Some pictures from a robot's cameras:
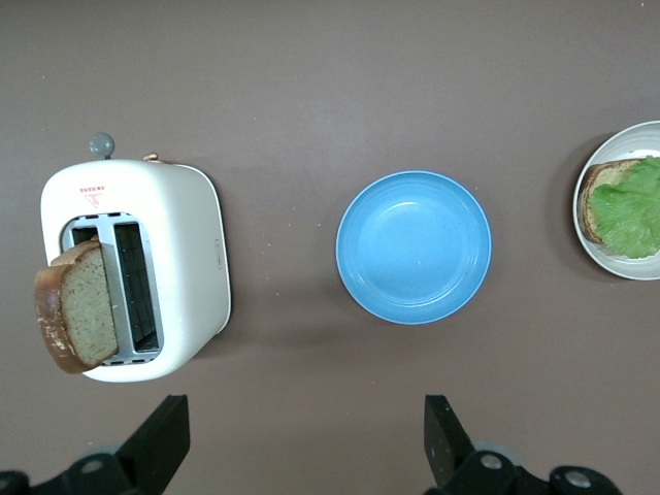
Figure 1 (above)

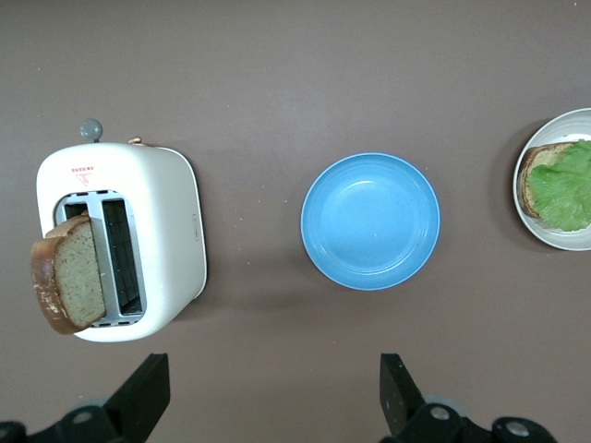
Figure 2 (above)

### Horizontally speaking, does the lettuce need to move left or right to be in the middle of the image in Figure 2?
left

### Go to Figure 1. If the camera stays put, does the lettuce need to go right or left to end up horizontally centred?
left

